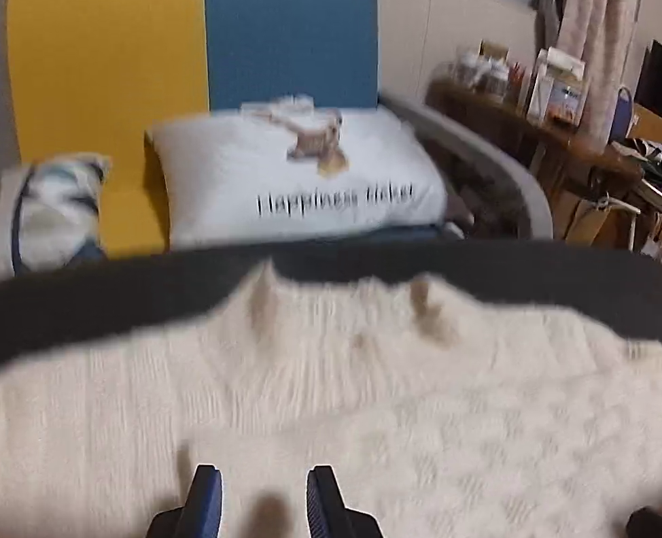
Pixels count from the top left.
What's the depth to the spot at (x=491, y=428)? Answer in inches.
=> 7.1 inches
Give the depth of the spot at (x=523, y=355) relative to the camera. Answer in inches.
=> 9.1 inches
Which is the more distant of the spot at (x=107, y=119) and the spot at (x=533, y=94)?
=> the spot at (x=533, y=94)
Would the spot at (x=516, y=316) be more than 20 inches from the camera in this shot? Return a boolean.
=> false
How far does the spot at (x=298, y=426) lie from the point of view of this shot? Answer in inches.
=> 6.4 inches
